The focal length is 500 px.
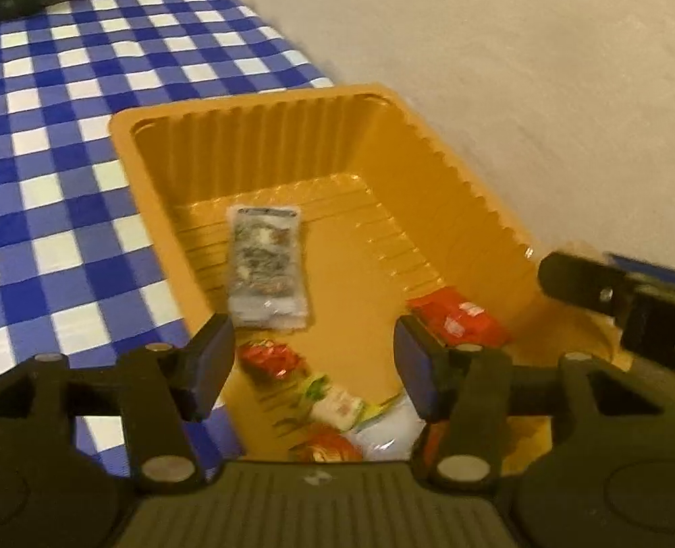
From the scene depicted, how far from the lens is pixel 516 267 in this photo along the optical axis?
1.006 ft

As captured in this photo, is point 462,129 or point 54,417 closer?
point 54,417

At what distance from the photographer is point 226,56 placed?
0.46m

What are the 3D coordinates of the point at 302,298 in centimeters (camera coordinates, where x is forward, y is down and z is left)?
(28.1, 1.4, 2.0)

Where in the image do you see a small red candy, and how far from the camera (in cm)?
[271,360], 25.7 cm

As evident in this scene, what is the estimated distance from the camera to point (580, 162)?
0.31m

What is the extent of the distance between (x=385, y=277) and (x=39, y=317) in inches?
8.63

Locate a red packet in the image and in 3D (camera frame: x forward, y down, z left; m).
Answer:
(455,319), at (0.296, 0.028, -0.070)

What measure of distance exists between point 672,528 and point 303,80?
47.3 cm

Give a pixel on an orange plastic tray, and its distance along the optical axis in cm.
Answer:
[330, 127], 35.4 cm

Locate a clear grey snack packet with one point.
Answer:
(262, 259)

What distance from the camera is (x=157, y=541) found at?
1.97 inches

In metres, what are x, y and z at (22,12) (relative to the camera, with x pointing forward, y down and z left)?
(0.400, -0.264, 0.332)

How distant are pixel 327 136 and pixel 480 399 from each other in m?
0.30

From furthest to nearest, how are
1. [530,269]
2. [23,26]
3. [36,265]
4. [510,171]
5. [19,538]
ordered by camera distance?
[23,26]
[510,171]
[530,269]
[36,265]
[19,538]

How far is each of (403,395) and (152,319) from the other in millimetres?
144

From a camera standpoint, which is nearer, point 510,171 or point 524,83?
point 524,83

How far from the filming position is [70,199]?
299mm

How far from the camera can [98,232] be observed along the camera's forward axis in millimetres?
292

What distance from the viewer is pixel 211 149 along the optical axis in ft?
1.02

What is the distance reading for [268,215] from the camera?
312 mm
